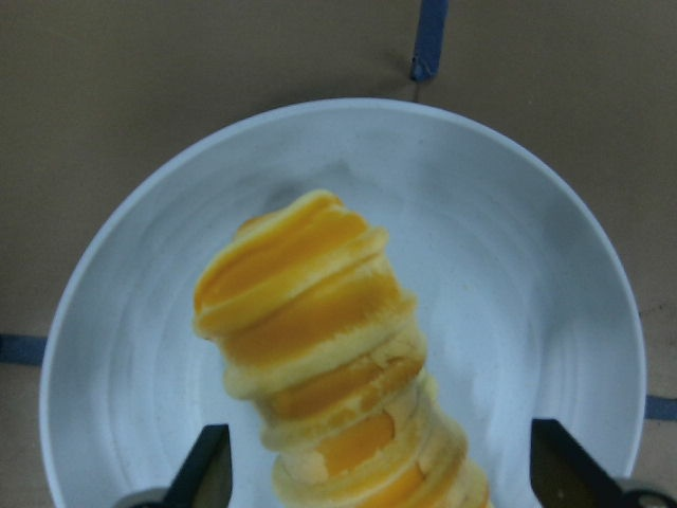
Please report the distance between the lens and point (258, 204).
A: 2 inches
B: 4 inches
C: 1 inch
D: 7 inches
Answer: D
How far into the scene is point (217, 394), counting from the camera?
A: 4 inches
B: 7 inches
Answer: B
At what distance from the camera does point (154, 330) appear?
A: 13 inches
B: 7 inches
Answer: B
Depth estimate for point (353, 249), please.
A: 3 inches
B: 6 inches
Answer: B
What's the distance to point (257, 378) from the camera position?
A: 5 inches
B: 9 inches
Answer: A
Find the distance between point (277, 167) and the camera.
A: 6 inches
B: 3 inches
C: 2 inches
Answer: A
